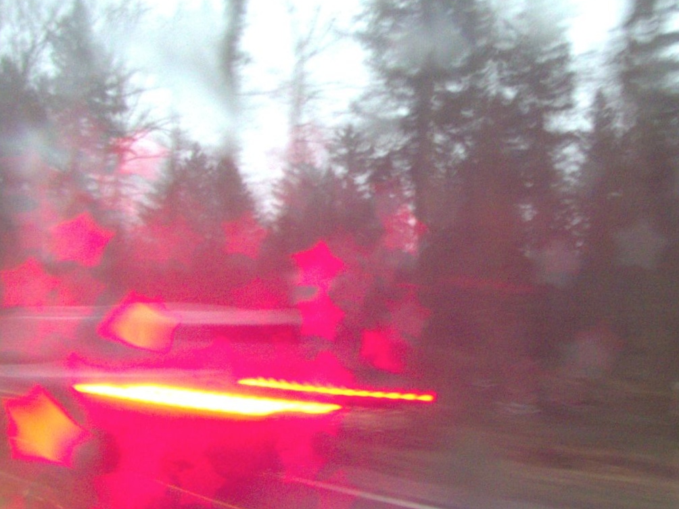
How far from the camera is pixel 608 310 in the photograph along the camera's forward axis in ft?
52.9

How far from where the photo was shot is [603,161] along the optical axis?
1657 cm

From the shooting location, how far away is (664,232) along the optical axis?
12.4m

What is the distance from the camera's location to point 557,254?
15.7m

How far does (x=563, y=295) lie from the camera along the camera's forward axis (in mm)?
15844

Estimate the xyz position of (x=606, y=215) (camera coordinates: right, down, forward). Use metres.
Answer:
(6.44, -0.88, 16.17)

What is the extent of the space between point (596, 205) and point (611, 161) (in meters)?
1.12

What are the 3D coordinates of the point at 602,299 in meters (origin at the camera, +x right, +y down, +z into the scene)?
(6.38, 1.07, 16.14)

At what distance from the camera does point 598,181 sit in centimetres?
1655

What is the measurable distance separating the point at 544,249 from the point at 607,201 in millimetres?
1932

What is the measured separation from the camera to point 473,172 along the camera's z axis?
19.9 m

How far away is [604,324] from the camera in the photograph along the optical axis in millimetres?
16135

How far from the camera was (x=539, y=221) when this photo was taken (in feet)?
51.9

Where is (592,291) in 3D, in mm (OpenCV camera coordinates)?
(6144, 872, 16159)
